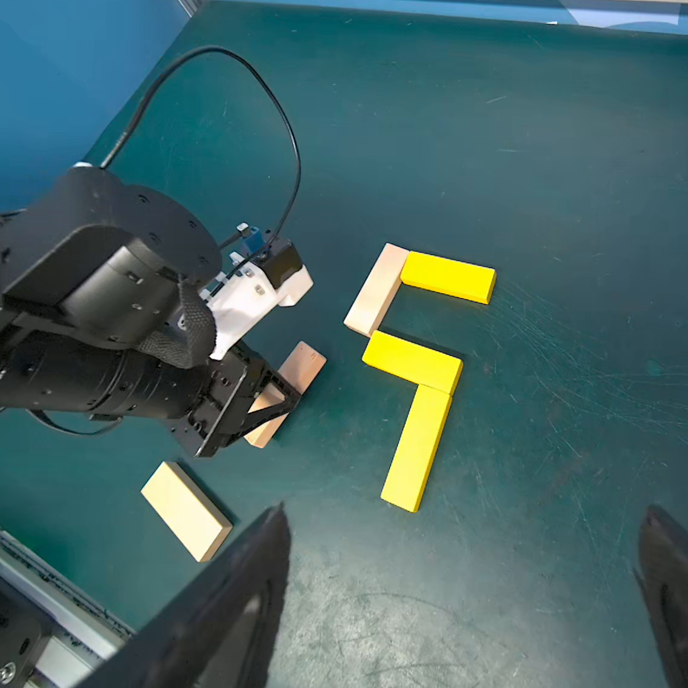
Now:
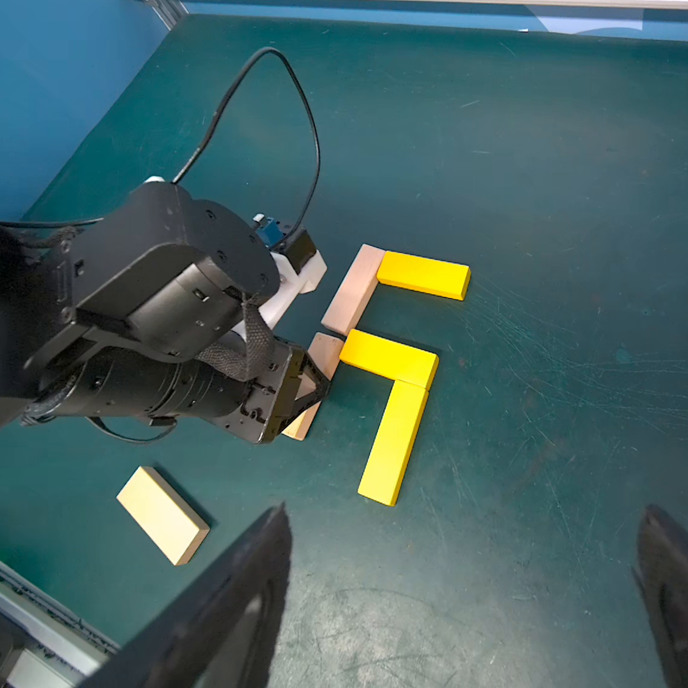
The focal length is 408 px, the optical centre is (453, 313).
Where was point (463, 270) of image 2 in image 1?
[489, 273]
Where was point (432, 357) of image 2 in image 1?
[456, 362]
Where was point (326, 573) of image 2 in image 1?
[348, 577]
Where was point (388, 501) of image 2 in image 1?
[411, 507]
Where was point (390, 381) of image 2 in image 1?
[414, 385]
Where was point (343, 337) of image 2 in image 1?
[366, 338]
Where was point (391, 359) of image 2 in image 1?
[415, 362]
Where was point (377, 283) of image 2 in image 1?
[401, 284]
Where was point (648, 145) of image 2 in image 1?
[683, 147]
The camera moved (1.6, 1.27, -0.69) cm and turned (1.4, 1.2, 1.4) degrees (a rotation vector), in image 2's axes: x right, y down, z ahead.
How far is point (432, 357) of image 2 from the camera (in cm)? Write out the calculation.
Same point in image 1: (456, 362)
Lens distortion: small
With the camera's turn undone = (456, 362) rotated by (-1.4, -1.2, -1.4) degrees = (449, 372)
Shift in x = 449 - 432 = 17 px
Pixels from centre = 449 - 453 = -4 px
Depth = (focal length * move right - pixels from centre * move ahead) / shift = (408 * 1.6 - (-4) * (-0.69)) / 17 = (652.8 - 2.76) / 17 = 650.04 / 17 = 38.2 cm
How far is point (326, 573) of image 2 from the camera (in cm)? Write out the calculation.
Same point in image 1: (348, 577)
Lens distortion: small, but non-square pixels can throw off triangulation
Depth by eye ~ 32.9 cm
